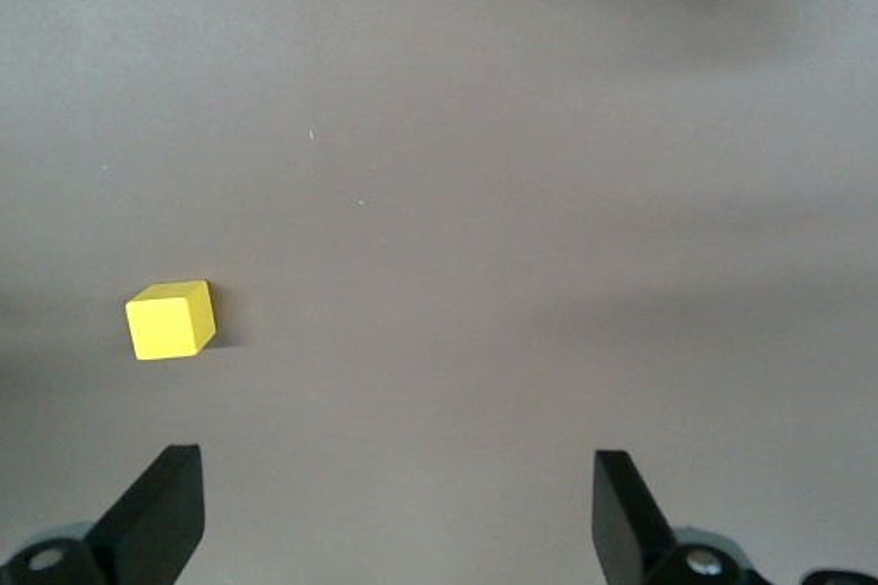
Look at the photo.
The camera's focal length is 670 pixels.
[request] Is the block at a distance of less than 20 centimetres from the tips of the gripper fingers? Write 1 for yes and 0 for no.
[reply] 0
